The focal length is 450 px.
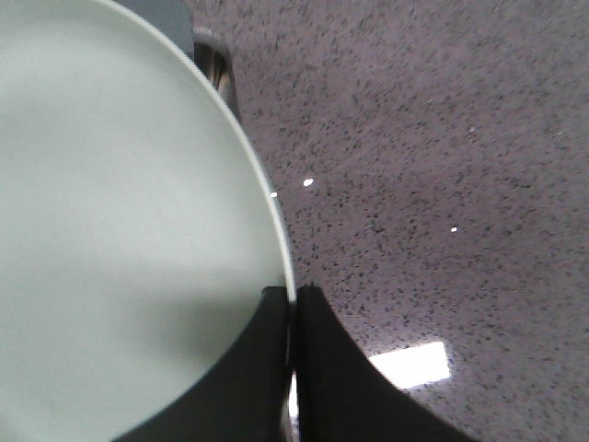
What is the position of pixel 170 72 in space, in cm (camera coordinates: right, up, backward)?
(-4.0, 4.3, -14.4)

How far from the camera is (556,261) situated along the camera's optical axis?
0.274 m

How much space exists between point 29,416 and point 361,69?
0.792 feet

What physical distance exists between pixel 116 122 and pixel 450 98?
19.8 cm

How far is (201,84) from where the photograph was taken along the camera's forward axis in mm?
119

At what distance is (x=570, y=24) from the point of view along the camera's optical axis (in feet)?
1.000

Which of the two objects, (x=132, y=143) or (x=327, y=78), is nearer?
(x=132, y=143)

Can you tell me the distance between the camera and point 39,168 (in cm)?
17.8

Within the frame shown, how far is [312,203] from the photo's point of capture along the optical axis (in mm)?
271

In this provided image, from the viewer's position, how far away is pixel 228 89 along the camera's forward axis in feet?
0.907

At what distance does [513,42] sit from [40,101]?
10.41 inches

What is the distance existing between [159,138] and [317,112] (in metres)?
0.132

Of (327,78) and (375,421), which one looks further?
(327,78)

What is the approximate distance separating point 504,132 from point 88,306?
0.803 feet

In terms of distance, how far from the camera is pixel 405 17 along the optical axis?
28.6 cm

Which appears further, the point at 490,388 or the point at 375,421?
the point at 490,388

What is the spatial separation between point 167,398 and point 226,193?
81 millimetres

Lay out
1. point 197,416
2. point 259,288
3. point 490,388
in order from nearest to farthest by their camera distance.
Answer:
point 197,416 < point 259,288 < point 490,388

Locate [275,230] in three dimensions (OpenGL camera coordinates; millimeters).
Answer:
(-7, -6, -135)

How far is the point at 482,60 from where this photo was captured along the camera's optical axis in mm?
284

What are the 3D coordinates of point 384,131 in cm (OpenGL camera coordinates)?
(5.1, 4.7, -27.7)

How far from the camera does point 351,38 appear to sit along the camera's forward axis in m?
0.281

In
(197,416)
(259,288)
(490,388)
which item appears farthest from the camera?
(490,388)
